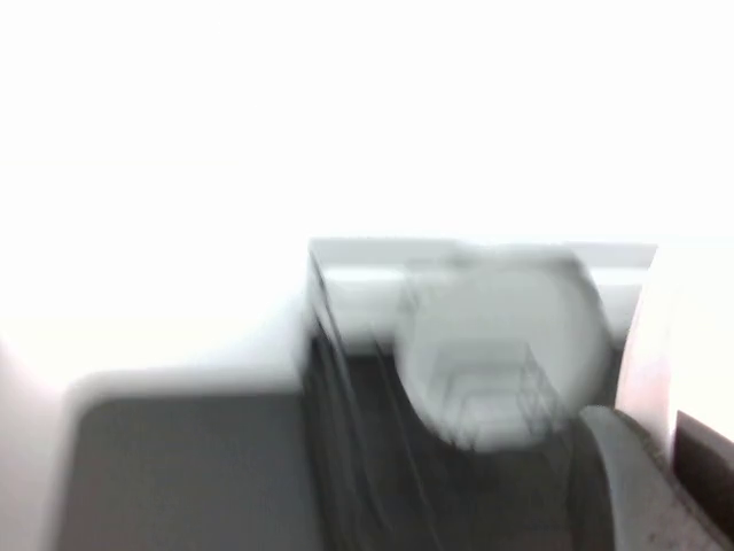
Give me the depth of the spot at (x=687, y=125). Answer: About 653 millimeters
Need the farther of the spot at (x=307, y=209) and the spot at (x=364, y=363) from the camera. Answer: The spot at (x=364, y=363)
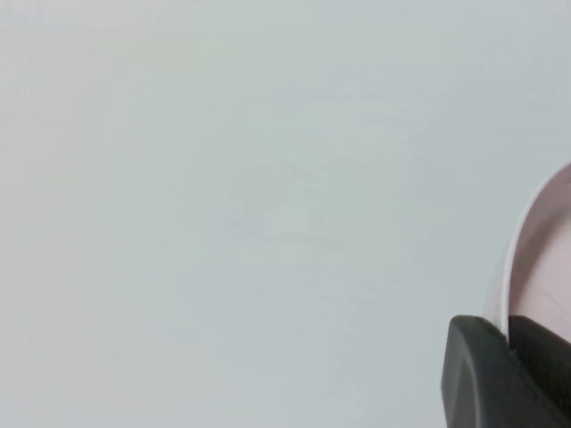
Give me the depth of the spot at (x=247, y=55). Answer: About 353 millimeters
